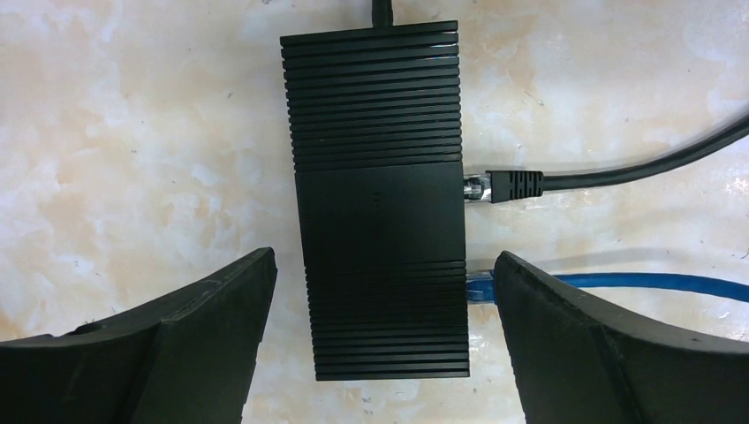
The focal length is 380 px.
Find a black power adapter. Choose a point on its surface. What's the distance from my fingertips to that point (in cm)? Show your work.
Where the fingertips would meet: at (380, 261), depth ≈ 14.9 cm
Black power adapter: at (373, 81), depth ≈ 14.0 cm
Ahead = object depth - fingertip depth = 14.0 - 14.9 = -0.9 cm
Right of the fingertips ≈ -0.3 cm
Down from the fingertips ≈ -6.7 cm
Total distance = √(ahead² + right² + down²) = √((-0.9)² + (-0.3)² + (-6.7)²) = 6.8 cm
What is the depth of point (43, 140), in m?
0.180
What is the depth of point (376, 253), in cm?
15.1
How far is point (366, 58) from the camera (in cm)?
13.8
